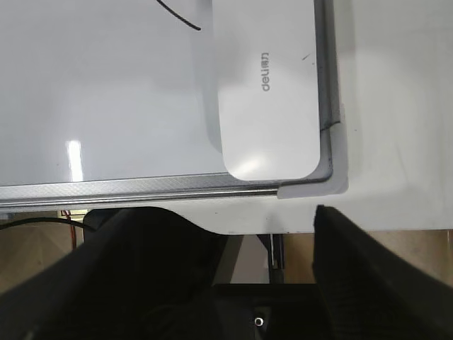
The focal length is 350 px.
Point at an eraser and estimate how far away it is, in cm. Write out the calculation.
Pixel: (272, 91)
Edges: (218, 91), (317, 87)
Apparent size = √((317 − 218)² + (91 − 87)²) = 99 px
True size ≈ 5.9 cm
Depth = focal length × true size ÷ apparent size = 350 × 5.9 ÷ 99 = 20.9 cm
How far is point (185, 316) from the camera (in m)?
0.277
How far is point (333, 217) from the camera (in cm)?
10.7
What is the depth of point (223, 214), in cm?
26.4
